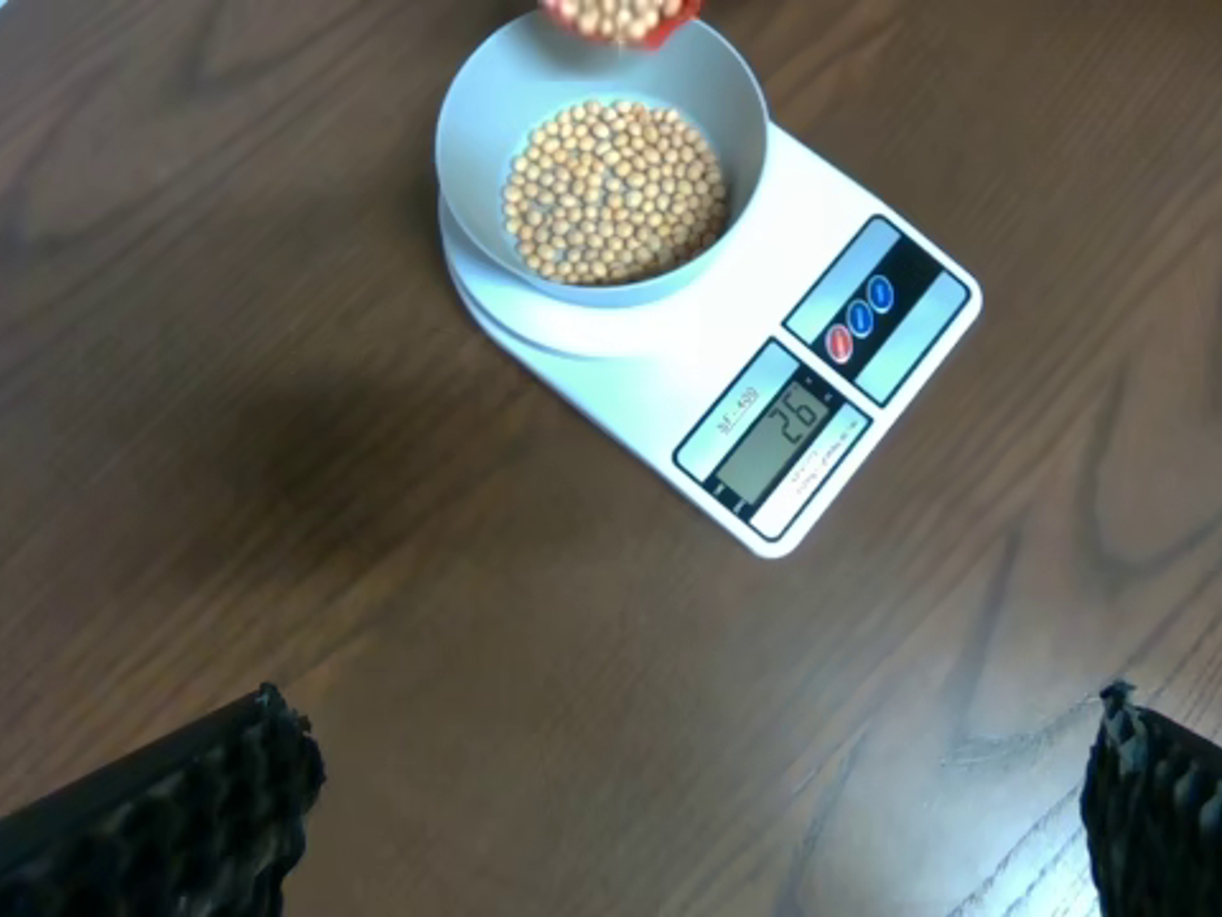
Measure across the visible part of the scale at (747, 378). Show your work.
Physical size ≈ 15.3 cm
Edge pixels: (585, 416), (803, 146)
Size in pixels = √((803 − 585)² + (416 − 146)²) = 347 px
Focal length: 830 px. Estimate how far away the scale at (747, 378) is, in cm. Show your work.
Depth = focal length × physical size / size in pixels = 830 × 15.3 / 347 = 36.6 cm
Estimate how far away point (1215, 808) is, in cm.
7.6
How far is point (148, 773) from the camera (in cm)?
7.3
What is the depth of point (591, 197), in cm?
32.9
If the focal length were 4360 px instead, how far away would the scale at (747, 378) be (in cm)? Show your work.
Depth = focal length × physical size / size in pixels = 4360 × 15.3 / 347 = 192.2 cm
